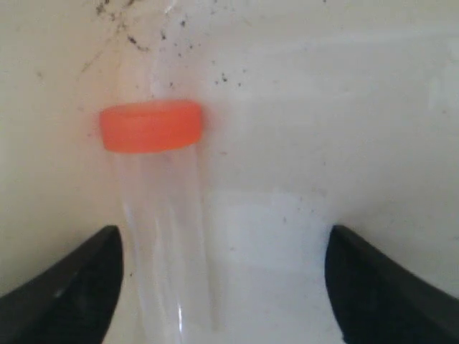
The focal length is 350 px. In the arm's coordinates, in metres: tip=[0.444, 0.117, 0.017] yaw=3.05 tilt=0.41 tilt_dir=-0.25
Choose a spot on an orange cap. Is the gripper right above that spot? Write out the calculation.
Orange cap: at (150, 126)
Where the gripper would land: (236, 238)
Error right in the picture ≈ -0.019 m
Error up in the picture ≈ 0.043 m
Picture right, in the arm's axes = (cos(yaw), sin(yaw)) = (cos(3.05), sin(3.05)) = (-0.996, 0.091)
Picture up, in the arm's axes = (-sin(yaw), cos(yaw)) = (-0.091, -0.996)
Move = error right × picture right + error up × picture up = -0.019 × (-0.996, 0.091) + 0.043 × (-0.091, -0.996) = (0.015, -0.045) m
Target = tip + move = (0.444, 0.117) + (0.015, -0.045) = (0.459, 0.072) m
Distance to move = √(0.015² + (-0.045)²) = 0.047 m
Lined up (within 0.02 m)? 0.047 ≥ 0.02, so no
